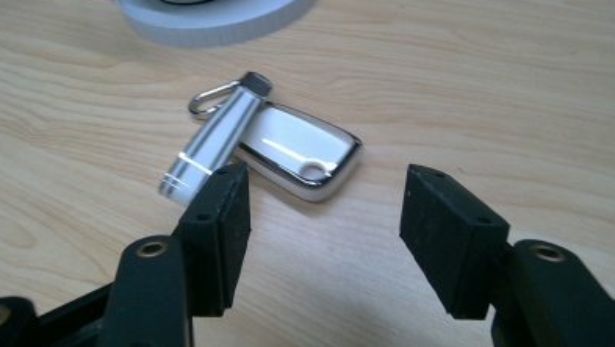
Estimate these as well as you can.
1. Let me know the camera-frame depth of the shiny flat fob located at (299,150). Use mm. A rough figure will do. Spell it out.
one hundred sixty-five millimetres
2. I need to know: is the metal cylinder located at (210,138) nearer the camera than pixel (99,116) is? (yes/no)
yes
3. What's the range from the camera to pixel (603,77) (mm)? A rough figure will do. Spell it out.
two hundred eight millimetres
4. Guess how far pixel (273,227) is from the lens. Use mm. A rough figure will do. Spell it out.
one hundred fifty-nine millimetres
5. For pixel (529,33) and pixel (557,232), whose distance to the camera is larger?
pixel (529,33)
